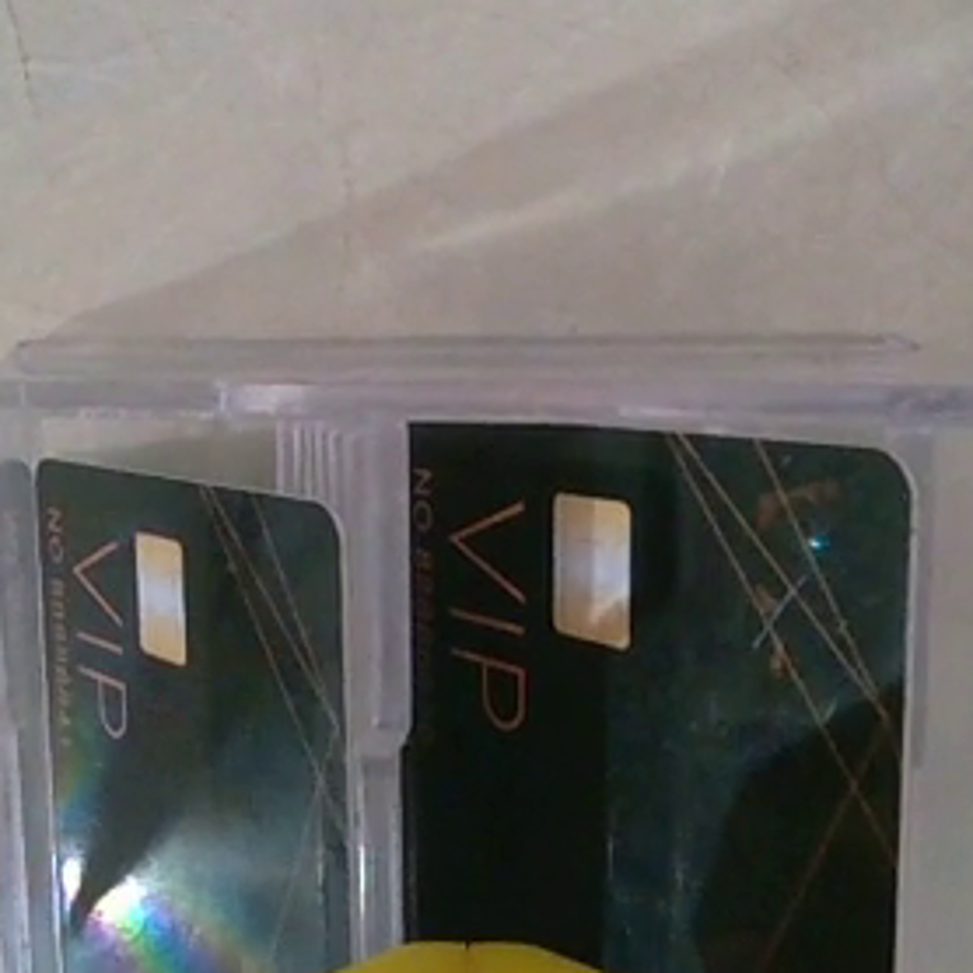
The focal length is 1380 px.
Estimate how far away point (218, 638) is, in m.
0.110
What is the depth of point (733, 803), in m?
0.092
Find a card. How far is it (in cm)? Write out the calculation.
Location: (656, 621)
Edges: (411, 742), (900, 760)
Apparent span = √((900 − 411)² + (760 − 742)²) = 489 px
True span ≈ 3.4 cm
Depth = focal length × true span ÷ apparent span = 1380 × 3.4 ÷ 489 = 9.6 cm
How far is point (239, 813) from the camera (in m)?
0.110
